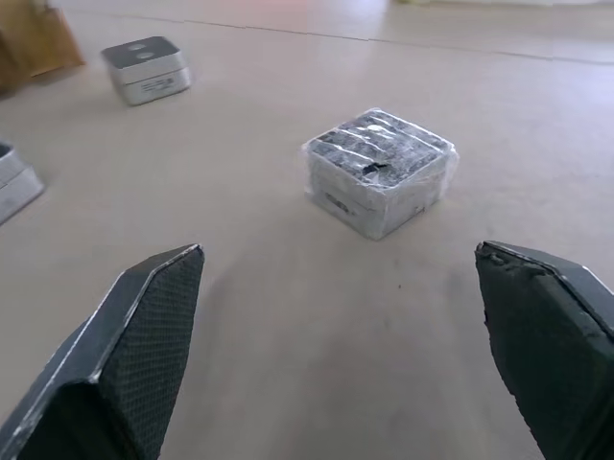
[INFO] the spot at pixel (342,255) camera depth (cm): 13.2
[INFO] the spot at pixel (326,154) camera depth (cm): 14.6
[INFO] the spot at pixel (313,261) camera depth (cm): 13.0
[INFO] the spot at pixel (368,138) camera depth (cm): 15.0
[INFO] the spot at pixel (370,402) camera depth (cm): 9.5
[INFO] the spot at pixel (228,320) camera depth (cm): 11.4
